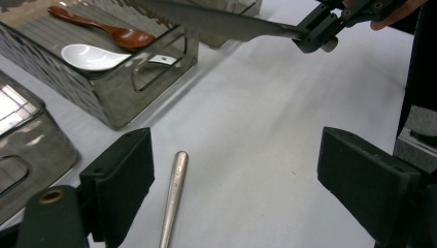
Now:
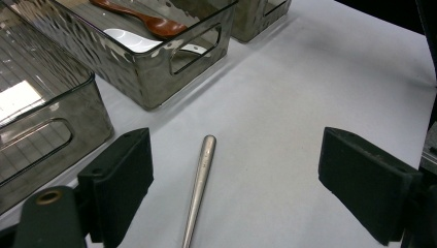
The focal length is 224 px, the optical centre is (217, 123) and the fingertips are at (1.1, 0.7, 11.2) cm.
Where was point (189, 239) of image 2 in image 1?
out of view
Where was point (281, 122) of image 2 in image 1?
[255, 130]
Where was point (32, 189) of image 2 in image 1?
out of view
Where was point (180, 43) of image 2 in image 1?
[146, 57]
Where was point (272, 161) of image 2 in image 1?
[246, 173]
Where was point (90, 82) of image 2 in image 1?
[41, 112]
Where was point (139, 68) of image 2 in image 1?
[99, 91]
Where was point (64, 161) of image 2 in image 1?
[25, 195]
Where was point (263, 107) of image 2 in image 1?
[236, 116]
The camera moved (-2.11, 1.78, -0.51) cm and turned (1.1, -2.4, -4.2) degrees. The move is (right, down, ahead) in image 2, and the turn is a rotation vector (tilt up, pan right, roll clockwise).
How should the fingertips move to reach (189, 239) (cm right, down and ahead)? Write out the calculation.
Same point in image 1: out of view, so can't triangulate
Depth ~ 17.7 cm
Right of the camera = (x - centre x) * depth / focal length = (189 - 217) * 17.7 / 224 = -2.2 cm
Down from the camera = (y - centre y) * depth / focal length = (239 - 123) * 17.7 / 224 = 9.2 cm
From the fingertips = (right, down, depth) - fingertips = (-2.2, 9.2, 17.7) - (1.1, 0.7, 11.2) = (-3.3, 8.5, 6.5) cm
Would the fingertips close on that exact spot? no
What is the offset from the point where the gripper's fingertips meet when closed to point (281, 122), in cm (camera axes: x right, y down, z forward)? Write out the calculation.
Same point in image 1: (255, 130)
Lens distortion: small
With the camera's turn undone = (255, 130) rotated by (-1.1, 2.4, 4.2) degrees = (264, 138)
Disparity in x = 264 - 281 = -17 px
Pixels from centre = 264 - 217 = 47 px
Depth = (focal length * move right - pixels from centre * move ahead) / disparity = (224 * (-2.11) - 47 * (-0.51)) / (-17) = (-472.64 - (-23.97)) / (-17) = -448.67 / (-17) = 26.4 cm
Right of the camera = (x - centre x) * depth / focal length = (281 - 217) * 26.4 / 224 = 7.5 cm
Down from the camera = (y - centre y) * depth / focal length = (122 - 123) * 26.4 / 224 = -0.1 cm
From the fingertips = (right, down, depth) - fingertips = (7.5, -0.1, 26.4) - (1.1, 0.7, 11.2) = (6.4, -0.8, 15.2) cm
Would the fingertips close on that exact spot? no
